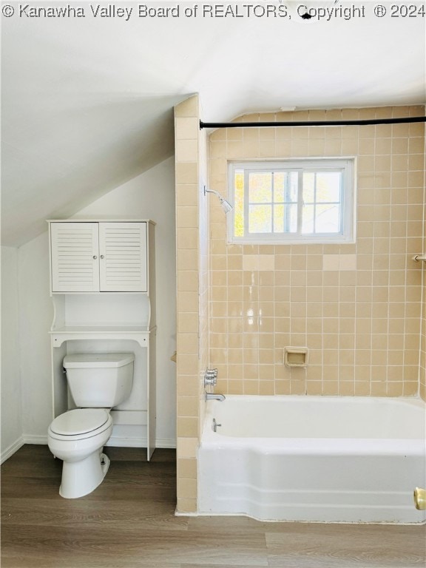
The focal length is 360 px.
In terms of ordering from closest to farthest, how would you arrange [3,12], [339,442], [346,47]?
[3,12] < [346,47] < [339,442]

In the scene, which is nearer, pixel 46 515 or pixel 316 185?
pixel 46 515

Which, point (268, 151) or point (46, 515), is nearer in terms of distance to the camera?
point (46, 515)

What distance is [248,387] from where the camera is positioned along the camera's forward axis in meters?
2.62

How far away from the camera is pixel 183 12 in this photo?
127 cm

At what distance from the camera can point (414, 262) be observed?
2.49 meters

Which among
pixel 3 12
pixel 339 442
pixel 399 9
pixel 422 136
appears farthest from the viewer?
pixel 422 136

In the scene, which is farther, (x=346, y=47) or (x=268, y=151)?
(x=268, y=151)

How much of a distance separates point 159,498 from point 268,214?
6.49 feet

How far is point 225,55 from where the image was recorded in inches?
64.4

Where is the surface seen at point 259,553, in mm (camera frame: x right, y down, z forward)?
(225, 1291, 1729)

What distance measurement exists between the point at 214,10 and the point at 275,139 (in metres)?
1.27

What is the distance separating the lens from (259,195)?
263cm

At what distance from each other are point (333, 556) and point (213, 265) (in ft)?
5.79

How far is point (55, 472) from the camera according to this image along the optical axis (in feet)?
7.96

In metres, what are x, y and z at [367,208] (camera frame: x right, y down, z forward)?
(1.07, -0.52, 2.49)

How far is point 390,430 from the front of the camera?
2445 mm

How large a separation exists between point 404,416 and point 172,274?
1.89 meters

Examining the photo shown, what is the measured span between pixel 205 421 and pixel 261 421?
1.64 ft

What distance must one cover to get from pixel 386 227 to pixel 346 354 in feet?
3.04

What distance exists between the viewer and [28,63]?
1.18 metres

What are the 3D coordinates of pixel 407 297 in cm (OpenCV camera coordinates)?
(135, 9, 250)

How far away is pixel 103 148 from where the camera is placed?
6.43ft
